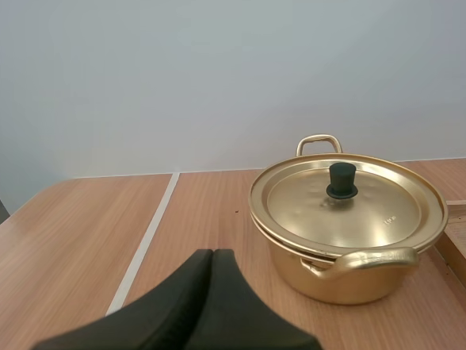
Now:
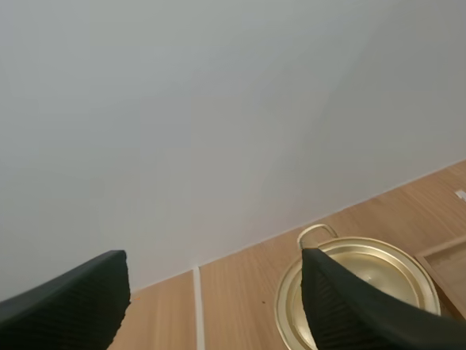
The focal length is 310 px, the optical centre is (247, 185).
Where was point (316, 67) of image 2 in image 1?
out of view
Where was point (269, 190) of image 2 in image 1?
[283, 105]
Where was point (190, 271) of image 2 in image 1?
[169, 174]
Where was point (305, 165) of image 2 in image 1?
[330, 91]
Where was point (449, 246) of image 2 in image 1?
[463, 204]
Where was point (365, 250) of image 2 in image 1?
[371, 169]
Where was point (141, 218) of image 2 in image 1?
[142, 85]
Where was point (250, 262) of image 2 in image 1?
[235, 180]
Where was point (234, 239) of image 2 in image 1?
[228, 153]
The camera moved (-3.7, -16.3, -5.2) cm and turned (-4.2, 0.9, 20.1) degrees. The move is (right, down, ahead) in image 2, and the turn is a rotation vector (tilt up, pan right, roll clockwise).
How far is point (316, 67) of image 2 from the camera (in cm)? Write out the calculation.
In image 1: out of view, so can't triangulate
Depth ≈ 39.2 cm
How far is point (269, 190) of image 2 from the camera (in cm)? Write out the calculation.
In image 1: (283, 105)
Lens distortion: small
Without the rotation = (283, 105) rotated by (4.2, -0.9, -20.1) degrees = (245, 74)
Disparity in y = 74 − 190 = -116 px
Pixels from centre = 74 − 185 = -111 px
Depth = (focal length × move down − pixels from centre × move ahead) ÷ disparity = (310 × (-16.3) − (-111) × (-5.2)) ÷ (-116) = (-5053 − 577.2) ÷ (-116) = -5630.2 ÷ (-116) = 48.5 cm
